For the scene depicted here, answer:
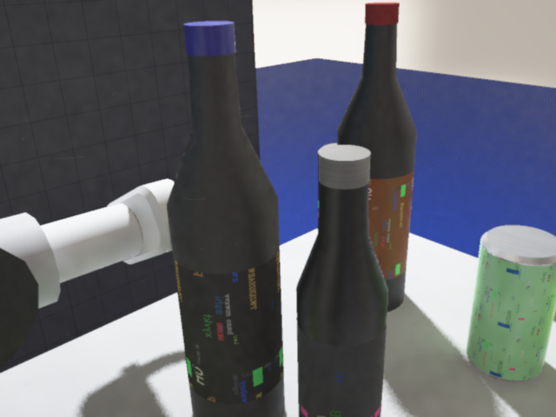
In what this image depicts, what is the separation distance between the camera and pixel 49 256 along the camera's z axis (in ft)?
1.253

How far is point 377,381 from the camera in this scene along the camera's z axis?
1.169ft

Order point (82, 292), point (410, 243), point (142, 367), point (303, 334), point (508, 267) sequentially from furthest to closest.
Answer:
point (82, 292)
point (410, 243)
point (142, 367)
point (508, 267)
point (303, 334)

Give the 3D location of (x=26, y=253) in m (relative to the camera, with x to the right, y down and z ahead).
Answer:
(-0.173, 0.031, 0.374)

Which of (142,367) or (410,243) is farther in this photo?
(410,243)

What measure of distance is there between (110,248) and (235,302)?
12.8 cm

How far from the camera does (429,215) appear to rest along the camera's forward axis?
229.8cm

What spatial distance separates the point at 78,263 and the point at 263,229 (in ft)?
0.515

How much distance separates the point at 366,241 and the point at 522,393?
23.6 cm

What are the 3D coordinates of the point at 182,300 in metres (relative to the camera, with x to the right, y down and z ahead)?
(-0.066, 0.064, 0.375)

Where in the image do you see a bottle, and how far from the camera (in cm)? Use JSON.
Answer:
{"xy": [387, 143], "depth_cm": 48.3}

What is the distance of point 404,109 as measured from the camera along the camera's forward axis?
491 millimetres

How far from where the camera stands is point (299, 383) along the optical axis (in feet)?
1.224

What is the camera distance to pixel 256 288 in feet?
1.187

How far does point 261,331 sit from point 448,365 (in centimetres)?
20.3

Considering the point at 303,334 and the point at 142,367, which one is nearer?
the point at 303,334

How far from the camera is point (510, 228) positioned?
18.04 inches

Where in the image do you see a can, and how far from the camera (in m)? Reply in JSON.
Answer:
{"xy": [514, 301], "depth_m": 0.425}

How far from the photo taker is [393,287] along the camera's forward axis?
0.550 meters
